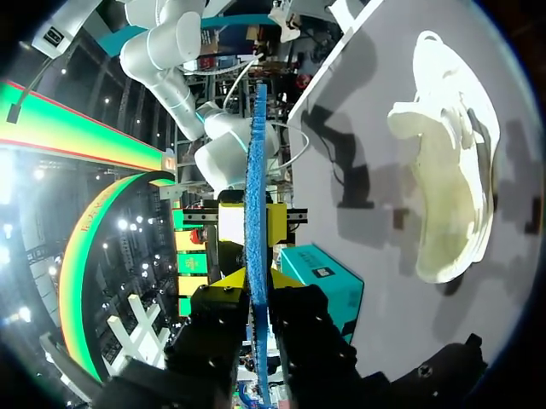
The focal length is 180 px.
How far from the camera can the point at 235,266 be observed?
0.197 metres

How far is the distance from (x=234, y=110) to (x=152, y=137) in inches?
186.36

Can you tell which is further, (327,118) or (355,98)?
(327,118)

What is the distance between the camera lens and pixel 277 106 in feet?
8.038

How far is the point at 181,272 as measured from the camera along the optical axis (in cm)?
658.8

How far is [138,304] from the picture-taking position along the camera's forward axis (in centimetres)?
376.4

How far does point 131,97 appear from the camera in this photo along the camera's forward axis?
3.799 m

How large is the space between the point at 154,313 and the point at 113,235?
9.433 feet

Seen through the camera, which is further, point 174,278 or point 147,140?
point 174,278

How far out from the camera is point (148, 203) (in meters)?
5.395

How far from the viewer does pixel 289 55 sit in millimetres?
2493

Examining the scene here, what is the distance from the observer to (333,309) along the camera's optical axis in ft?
1.190

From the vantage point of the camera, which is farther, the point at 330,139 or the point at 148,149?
the point at 148,149

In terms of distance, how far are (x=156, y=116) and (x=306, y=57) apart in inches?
225.34

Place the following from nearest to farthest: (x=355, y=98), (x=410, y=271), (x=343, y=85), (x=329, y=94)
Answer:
(x=410, y=271), (x=355, y=98), (x=343, y=85), (x=329, y=94)

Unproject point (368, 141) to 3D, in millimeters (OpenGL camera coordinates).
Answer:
(225, 136, -335)

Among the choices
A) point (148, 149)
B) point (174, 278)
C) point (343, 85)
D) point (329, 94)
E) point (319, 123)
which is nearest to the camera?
point (343, 85)

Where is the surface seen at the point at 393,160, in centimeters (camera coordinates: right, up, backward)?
(23.7, 7.9, -26.8)

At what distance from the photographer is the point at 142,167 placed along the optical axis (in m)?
4.737

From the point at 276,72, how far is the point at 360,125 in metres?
2.805

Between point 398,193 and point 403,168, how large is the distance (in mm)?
48

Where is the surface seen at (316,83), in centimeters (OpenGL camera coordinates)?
(17.9, 42.8, -52.3)

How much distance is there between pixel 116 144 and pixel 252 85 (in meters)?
4.096
